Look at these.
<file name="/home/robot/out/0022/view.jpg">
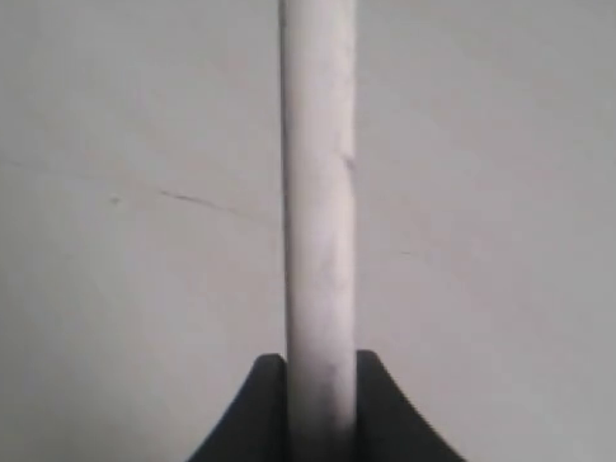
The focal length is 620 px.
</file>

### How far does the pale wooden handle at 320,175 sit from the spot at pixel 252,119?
257 mm

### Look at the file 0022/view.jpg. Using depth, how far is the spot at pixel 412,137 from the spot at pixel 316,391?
268 mm

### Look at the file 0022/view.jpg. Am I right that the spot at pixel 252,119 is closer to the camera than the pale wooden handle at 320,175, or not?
no

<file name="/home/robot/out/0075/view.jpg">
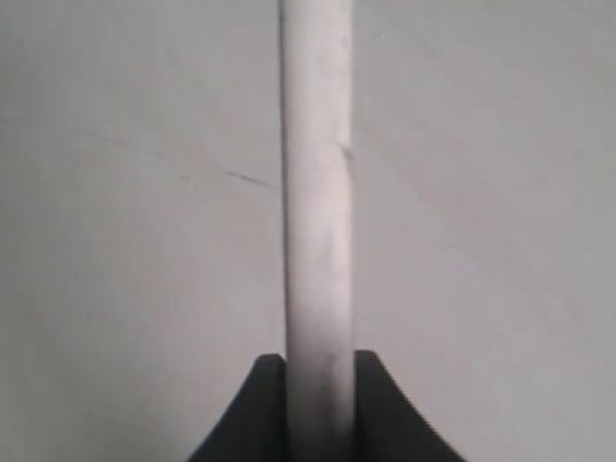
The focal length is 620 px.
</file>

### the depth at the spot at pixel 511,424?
256 mm

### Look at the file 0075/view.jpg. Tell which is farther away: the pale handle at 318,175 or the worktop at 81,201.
the worktop

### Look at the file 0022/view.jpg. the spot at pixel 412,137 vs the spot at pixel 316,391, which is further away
the spot at pixel 412,137

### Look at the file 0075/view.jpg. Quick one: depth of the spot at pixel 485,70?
374 mm

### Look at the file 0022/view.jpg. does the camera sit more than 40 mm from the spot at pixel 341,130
yes

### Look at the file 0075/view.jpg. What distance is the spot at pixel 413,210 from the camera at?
314 mm

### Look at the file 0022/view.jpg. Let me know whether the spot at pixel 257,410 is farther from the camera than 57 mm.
yes

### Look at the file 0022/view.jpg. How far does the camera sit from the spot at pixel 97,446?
226 mm

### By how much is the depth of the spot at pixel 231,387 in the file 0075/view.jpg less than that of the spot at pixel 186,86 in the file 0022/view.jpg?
80 mm

